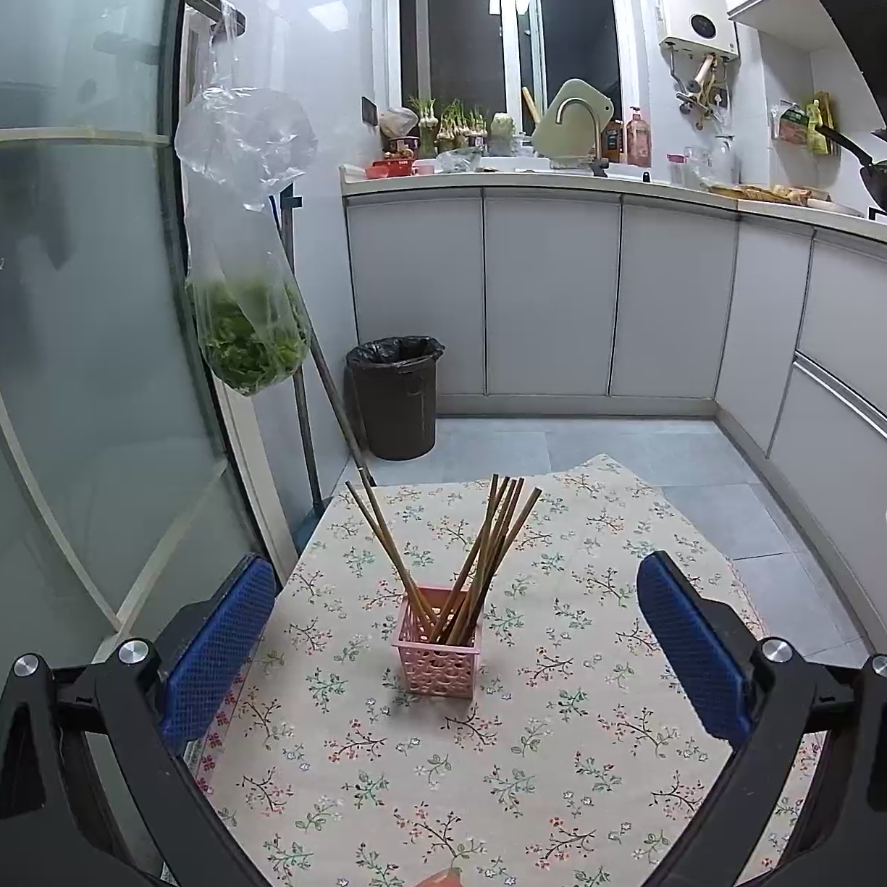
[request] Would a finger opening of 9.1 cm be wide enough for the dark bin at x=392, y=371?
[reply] No.
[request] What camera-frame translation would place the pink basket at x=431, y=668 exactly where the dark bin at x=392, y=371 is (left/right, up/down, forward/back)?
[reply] 14.8 cm left, 38.4 cm up, 76.5 cm forward.
